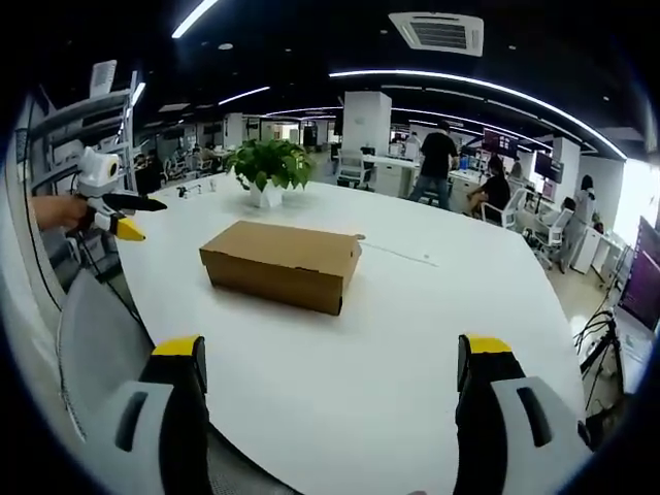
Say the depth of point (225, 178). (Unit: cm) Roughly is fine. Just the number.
153
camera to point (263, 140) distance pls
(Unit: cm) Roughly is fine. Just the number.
74
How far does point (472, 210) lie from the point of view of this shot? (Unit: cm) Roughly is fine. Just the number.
233
